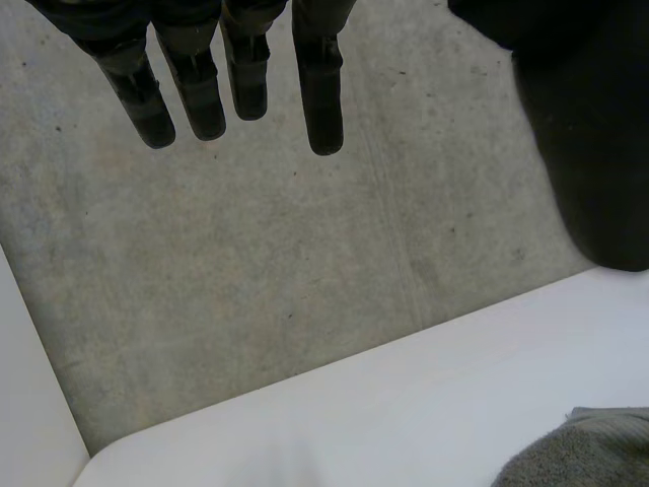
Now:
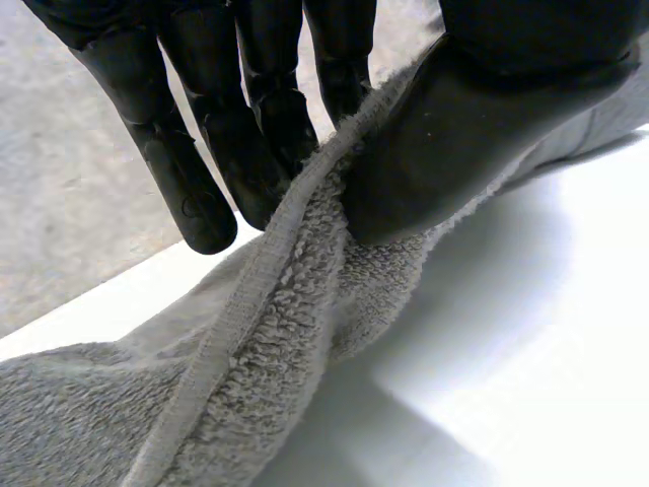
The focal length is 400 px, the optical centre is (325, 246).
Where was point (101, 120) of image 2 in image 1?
[348, 234]
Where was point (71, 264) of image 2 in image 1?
[298, 347]
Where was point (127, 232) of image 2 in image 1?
[345, 328]
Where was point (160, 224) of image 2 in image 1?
[372, 326]
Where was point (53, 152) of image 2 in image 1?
[308, 256]
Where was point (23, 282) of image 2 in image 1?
[263, 354]
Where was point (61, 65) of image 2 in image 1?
[330, 190]
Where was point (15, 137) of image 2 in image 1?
[286, 242]
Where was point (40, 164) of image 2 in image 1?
[297, 265]
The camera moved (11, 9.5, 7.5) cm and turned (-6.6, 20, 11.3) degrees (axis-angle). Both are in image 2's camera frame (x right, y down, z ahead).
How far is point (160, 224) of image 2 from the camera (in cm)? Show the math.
Same point in image 1: (372, 326)
Lens distortion: small
Corrected for the turn = (372, 326) rotated by (6.6, -20, -11.3) degrees = (242, 283)
Disparity in x = 242 - 160 = 82 px
Pixels from centre = 242 - 325 = -83 px
Depth = (focal length × move right - pixels from centre × move ahead) / disparity = (400 × 11 - (-83) × 7.5) / 82 = (4400 - (-622.5)) / 82 = 5022.5 / 82 = 61.2 cm
